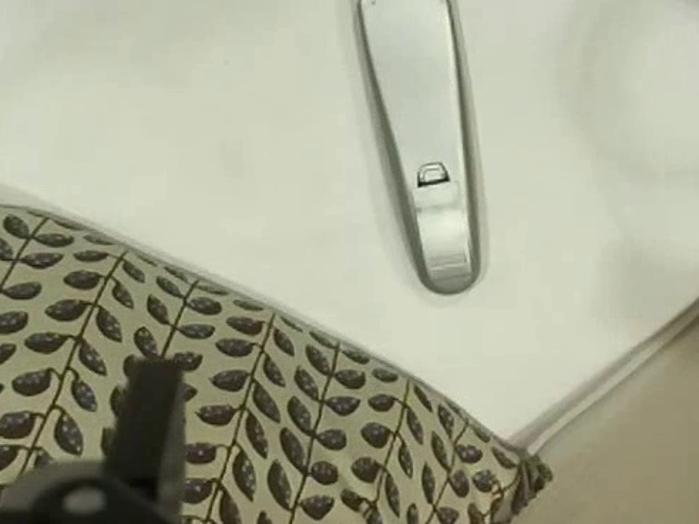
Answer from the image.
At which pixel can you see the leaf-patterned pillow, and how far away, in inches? (27,386), 18.9 in
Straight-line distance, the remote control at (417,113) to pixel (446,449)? Estimated: 7.2 in.
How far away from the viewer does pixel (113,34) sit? Estimated at 21.3 in.
